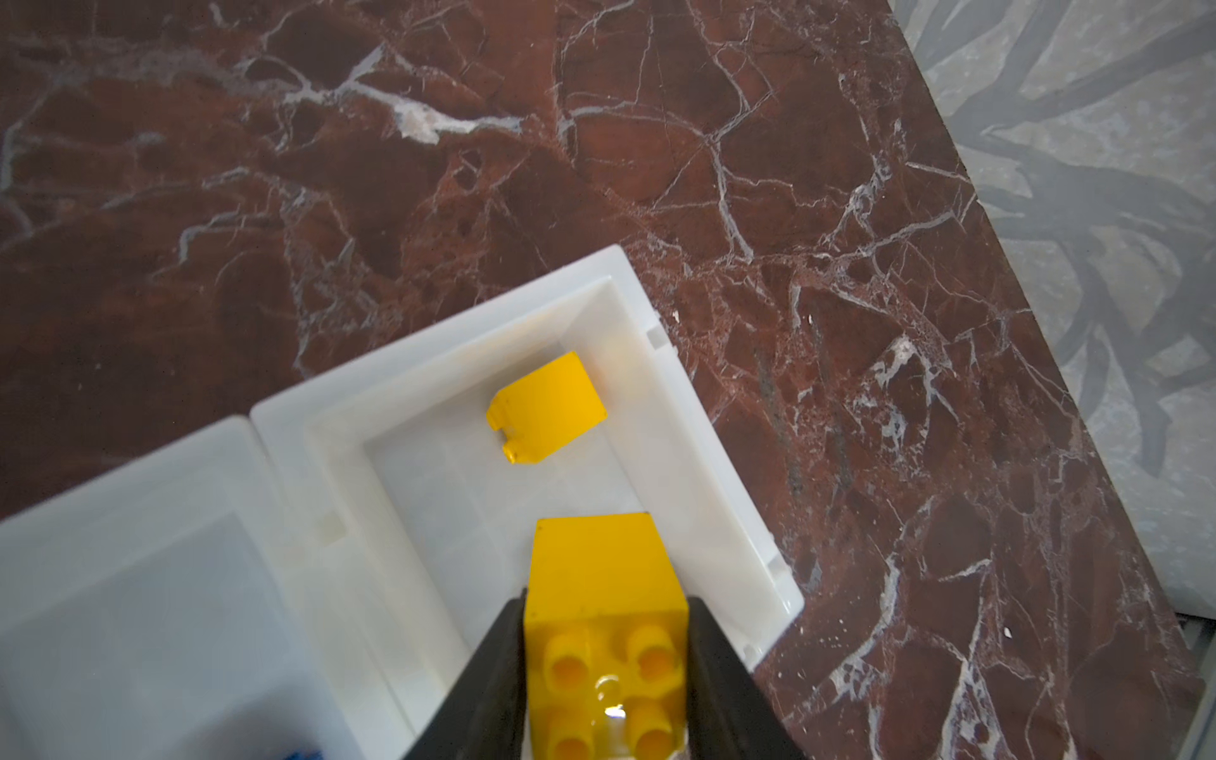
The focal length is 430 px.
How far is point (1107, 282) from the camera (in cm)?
39.3
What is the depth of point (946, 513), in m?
0.300
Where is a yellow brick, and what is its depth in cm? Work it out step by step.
Pixel: (605, 610)
Endpoints: (525, 636), (686, 636)
Apparent size = 686 - 525 = 161 px
Actual size ~ 3.1 cm
Depth = focal length * actual size / apparent size = 430 * 3.1 / 161 = 8.3 cm
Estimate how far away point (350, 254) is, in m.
0.196
